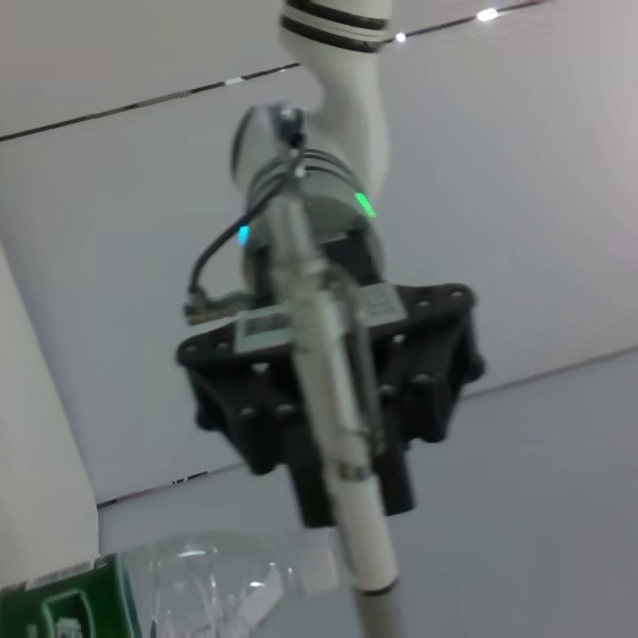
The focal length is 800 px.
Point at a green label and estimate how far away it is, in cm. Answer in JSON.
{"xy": [83, 601], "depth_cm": 34.9}
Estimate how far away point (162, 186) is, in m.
0.799
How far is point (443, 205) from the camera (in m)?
0.856
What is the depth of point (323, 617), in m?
0.688
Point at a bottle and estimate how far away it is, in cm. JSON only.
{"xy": [215, 584], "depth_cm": 35.9}
